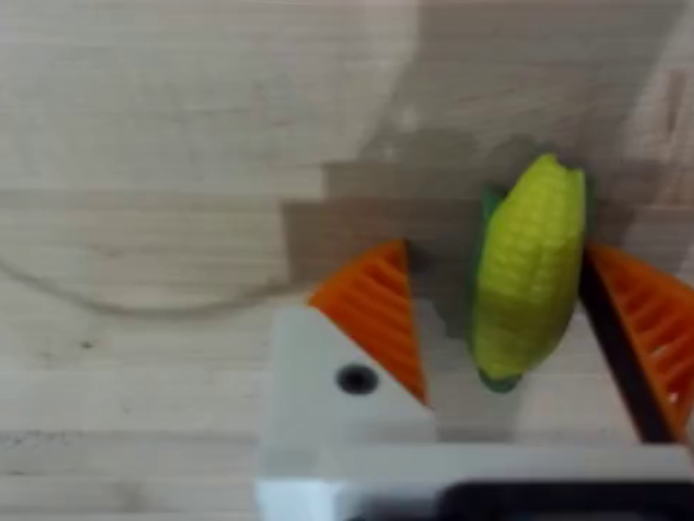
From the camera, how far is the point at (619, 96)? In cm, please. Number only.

14.7

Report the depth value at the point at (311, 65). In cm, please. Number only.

14.5

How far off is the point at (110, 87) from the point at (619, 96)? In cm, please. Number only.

14.4

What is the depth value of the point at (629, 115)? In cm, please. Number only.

15.0

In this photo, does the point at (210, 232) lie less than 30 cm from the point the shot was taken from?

Yes.

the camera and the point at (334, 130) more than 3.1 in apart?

Yes.

